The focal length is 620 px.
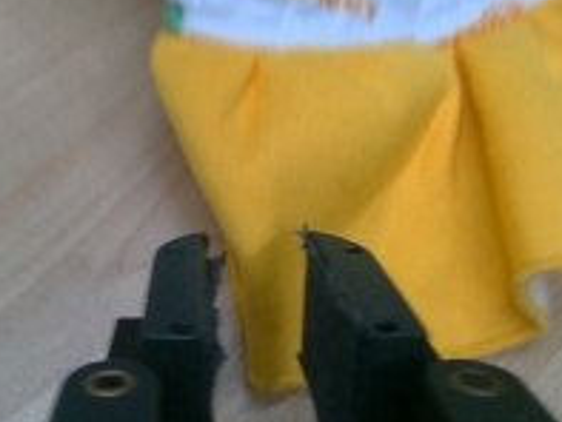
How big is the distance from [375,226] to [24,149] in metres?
0.082

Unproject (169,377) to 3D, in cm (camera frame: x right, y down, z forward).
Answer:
(-1.4, 2.1, 7.4)

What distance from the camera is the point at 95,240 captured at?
5.24 inches

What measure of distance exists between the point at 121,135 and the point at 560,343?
0.353 ft

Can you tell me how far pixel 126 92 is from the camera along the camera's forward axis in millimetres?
153

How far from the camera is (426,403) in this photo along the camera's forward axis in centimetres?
7.1

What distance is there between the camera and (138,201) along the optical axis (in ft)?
0.456

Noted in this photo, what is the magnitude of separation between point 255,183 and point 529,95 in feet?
0.214

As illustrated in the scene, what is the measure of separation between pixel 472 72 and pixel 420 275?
2.00 inches

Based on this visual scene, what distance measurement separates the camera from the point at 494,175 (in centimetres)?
13.1

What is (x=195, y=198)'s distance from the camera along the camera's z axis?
14.1cm

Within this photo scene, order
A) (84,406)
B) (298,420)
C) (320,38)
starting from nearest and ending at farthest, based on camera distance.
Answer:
(84,406) < (298,420) < (320,38)

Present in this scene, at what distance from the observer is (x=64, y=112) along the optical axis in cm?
14.8

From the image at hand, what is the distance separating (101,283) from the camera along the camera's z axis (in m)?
0.129

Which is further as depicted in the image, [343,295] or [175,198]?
[175,198]

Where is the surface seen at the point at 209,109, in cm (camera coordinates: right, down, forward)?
(-1.5, -2.0, 12.4)

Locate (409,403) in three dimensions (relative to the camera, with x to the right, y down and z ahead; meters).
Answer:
(0.015, 0.024, 0.077)

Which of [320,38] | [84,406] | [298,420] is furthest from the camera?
[320,38]

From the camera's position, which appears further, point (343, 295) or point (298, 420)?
point (298, 420)

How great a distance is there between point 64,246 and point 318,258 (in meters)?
0.065

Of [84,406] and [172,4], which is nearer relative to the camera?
[84,406]

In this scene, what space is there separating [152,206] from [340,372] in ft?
0.239

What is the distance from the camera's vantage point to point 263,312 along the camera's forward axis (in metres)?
0.111
